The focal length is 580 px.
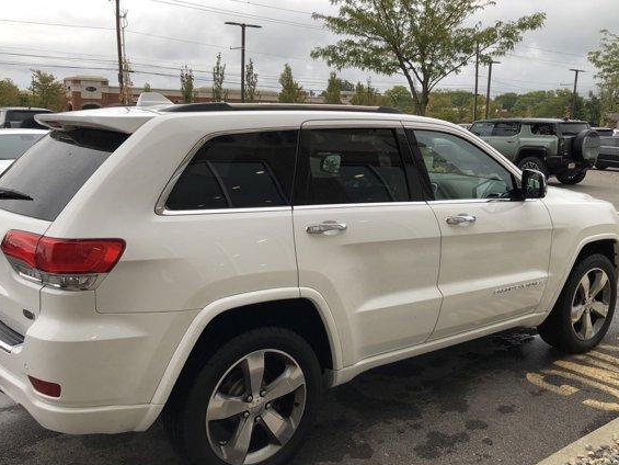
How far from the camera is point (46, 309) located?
221cm

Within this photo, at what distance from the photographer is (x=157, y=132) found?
7.89 ft

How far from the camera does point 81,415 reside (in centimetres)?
226

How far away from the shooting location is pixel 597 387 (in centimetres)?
386

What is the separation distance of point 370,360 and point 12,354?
5.55 feet

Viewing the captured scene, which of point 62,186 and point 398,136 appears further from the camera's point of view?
point 398,136

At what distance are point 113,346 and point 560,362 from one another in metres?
3.32

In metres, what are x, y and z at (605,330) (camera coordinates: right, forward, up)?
(2.26, 4.52, -0.75)

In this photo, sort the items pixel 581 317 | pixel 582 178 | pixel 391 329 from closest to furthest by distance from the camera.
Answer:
pixel 391 329
pixel 581 317
pixel 582 178

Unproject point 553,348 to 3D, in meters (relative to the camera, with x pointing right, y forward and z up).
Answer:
(1.86, 4.50, -0.88)

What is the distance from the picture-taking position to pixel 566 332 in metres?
4.22

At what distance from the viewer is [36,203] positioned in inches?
98.7

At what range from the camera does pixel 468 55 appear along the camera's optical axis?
18902mm

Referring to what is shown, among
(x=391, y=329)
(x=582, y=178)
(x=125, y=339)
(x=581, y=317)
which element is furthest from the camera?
(x=582, y=178)

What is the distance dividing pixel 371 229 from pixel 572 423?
1696 millimetres

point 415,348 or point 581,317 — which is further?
point 581,317

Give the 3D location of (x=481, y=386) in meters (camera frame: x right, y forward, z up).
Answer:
(1.12, 3.85, -1.01)

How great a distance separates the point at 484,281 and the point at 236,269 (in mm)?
1720

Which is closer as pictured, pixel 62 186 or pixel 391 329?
pixel 62 186

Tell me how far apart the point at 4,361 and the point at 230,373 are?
3.13 feet

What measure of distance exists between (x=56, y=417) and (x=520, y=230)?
279 centimetres

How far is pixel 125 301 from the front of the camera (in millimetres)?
2235

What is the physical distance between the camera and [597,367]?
4.18 meters
